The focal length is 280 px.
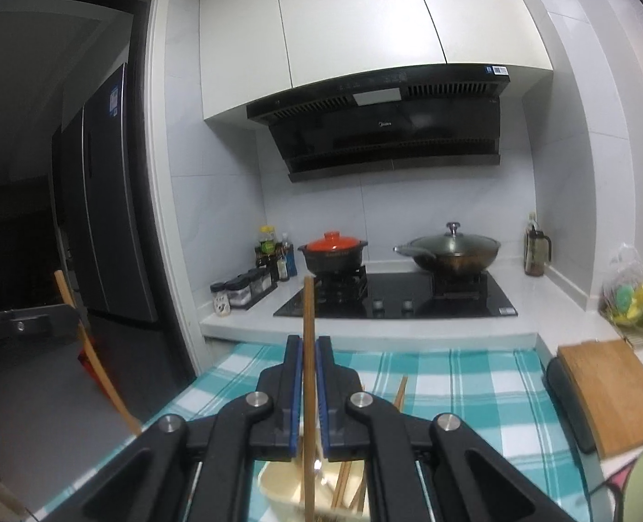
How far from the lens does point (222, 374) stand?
0.67m

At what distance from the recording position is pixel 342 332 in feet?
2.41

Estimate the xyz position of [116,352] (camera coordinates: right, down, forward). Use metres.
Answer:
(-1.062, 0.474, 1.133)

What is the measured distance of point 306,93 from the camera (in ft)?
2.61

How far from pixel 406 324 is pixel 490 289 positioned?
1.210 feet

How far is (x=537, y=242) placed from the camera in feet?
2.81

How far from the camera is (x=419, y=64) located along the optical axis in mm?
651

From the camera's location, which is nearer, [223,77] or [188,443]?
[188,443]

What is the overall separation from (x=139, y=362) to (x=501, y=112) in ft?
6.36

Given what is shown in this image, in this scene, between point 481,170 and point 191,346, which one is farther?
point 481,170

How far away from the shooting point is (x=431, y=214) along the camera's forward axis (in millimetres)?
1114

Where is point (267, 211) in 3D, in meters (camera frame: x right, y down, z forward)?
(-0.264, -0.242, 1.355)

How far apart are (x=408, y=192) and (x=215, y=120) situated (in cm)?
84.0

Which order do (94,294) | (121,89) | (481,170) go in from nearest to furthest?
(121,89), (481,170), (94,294)

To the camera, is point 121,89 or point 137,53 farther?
point 121,89

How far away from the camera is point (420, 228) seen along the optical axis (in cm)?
114.6

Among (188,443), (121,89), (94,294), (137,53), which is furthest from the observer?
(94,294)

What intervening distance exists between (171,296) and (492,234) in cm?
124.8

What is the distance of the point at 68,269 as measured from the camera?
183.6 cm

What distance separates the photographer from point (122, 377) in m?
1.20

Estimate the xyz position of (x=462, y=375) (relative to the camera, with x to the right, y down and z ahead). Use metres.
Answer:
(0.322, 0.255, 0.544)

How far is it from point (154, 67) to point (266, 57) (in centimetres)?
38.8

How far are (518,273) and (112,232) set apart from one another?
63.83 inches
